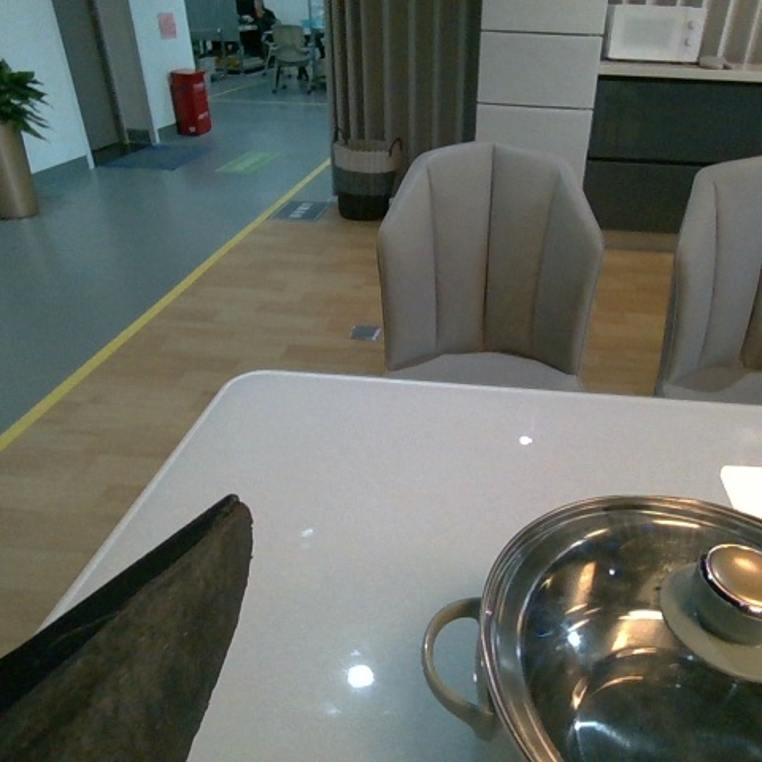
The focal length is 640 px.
### Give the lateral move that would center the gripper on the lid at pixel <591, 675>. In centimeters, please. Use signs: + is left.
-8.1

### What is the forward (approach-axis) distance from the jaw tips to the lid at pixel <591, 675>, in centimeters?
17.9

### In image space from the wrist cam, does the gripper go up or down toward the lid at pixel <591, 675>?
down

